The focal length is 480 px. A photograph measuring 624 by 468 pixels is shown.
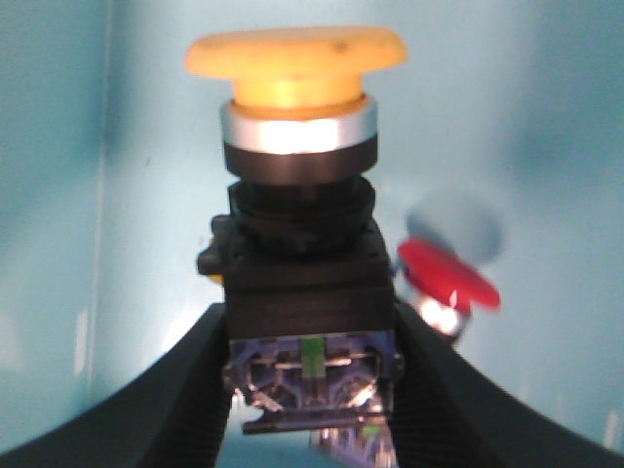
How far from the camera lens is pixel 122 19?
0.181 meters

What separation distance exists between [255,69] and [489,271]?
146 mm

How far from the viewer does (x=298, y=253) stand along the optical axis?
0.093 m

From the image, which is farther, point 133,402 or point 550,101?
point 550,101

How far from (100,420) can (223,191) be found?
12.9 cm

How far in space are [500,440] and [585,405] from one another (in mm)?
167

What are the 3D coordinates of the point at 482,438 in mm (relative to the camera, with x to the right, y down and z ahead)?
(23, 28, 64)

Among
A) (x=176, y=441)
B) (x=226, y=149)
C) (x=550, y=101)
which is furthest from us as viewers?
(x=550, y=101)

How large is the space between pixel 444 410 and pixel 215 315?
51 mm

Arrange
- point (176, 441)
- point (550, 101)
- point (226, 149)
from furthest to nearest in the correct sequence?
point (550, 101)
point (226, 149)
point (176, 441)

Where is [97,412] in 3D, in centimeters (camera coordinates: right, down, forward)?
(-3.0, 2.7, 6.9)

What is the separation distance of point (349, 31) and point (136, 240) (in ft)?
0.463

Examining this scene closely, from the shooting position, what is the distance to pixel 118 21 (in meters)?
0.182

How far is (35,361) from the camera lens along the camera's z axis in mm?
165

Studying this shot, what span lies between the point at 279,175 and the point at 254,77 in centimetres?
1.7

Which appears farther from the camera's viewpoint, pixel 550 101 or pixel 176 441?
pixel 550 101

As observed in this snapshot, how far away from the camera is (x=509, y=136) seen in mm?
183

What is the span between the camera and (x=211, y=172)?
189mm

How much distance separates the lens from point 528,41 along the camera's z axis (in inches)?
6.99

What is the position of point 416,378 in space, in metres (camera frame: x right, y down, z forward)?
(0.020, 0.029, 0.088)

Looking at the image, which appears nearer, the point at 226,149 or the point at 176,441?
the point at 176,441

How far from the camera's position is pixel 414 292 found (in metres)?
0.164

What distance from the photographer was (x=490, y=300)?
0.161m
